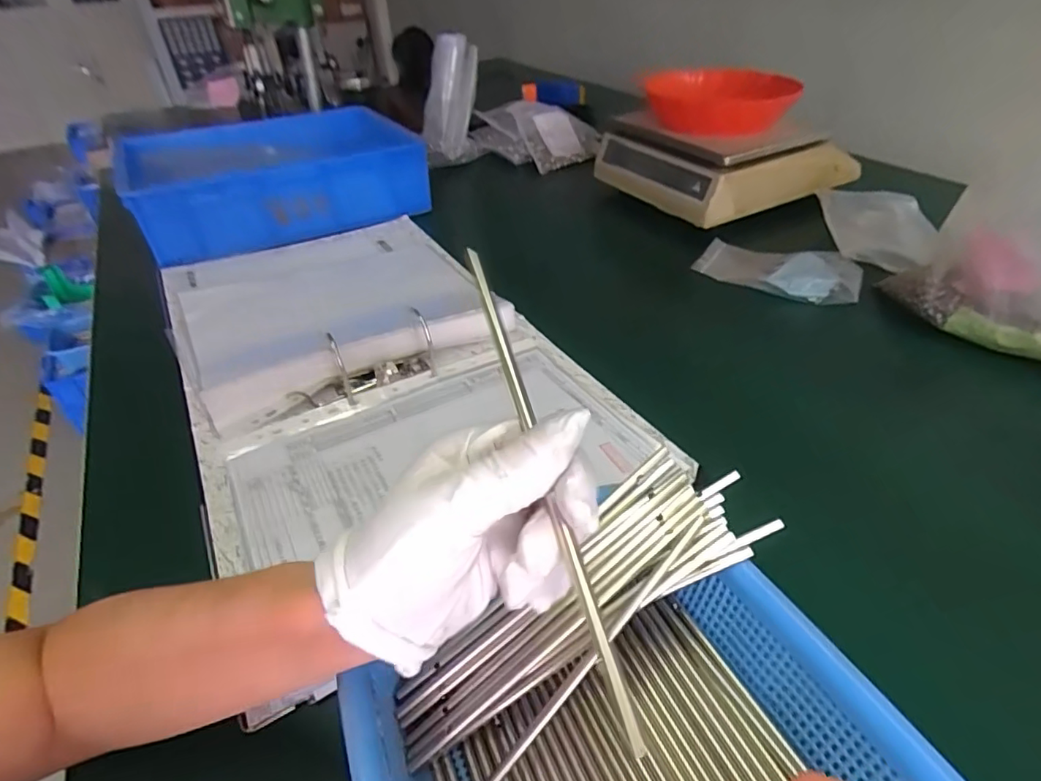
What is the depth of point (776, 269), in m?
0.662
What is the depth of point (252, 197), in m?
0.769
